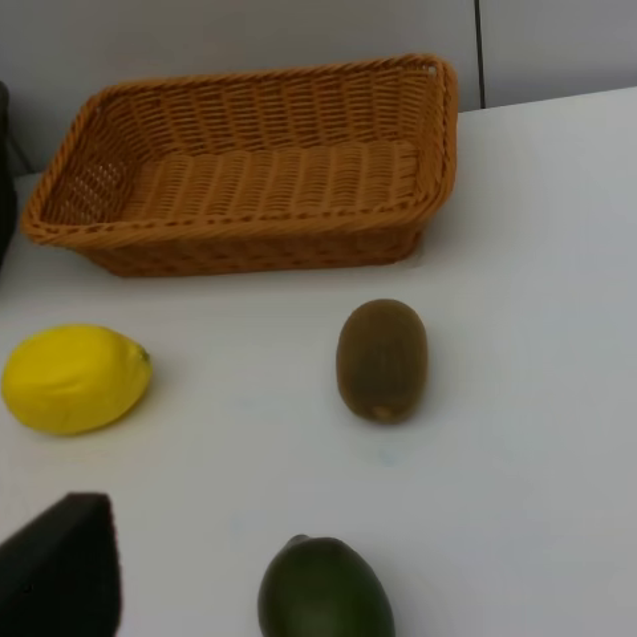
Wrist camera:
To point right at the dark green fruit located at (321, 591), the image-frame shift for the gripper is down.
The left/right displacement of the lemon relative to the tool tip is 171 millimetres left.
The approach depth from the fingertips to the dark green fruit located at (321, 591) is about 175 millimetres.
